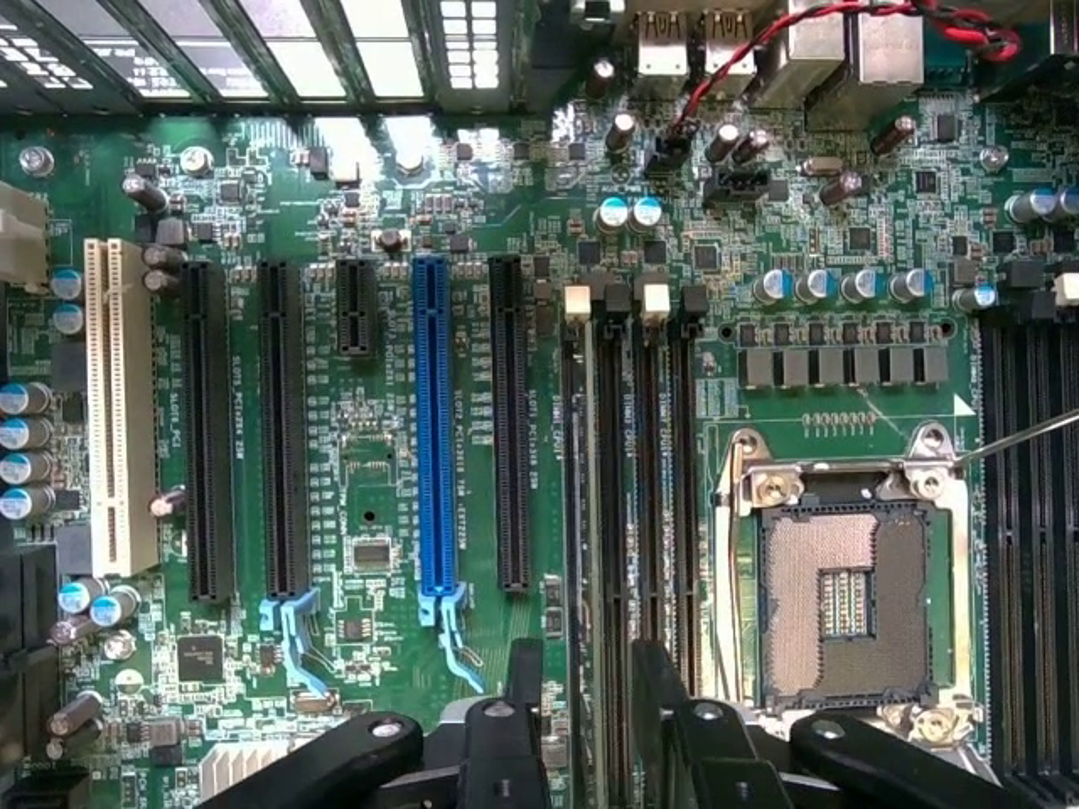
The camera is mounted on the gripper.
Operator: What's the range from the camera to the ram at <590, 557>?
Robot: 19 centimeters or so.
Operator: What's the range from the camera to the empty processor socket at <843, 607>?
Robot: 19 centimeters or so.
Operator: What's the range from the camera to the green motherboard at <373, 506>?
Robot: 19 centimeters or so.
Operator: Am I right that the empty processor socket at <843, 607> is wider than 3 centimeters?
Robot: yes
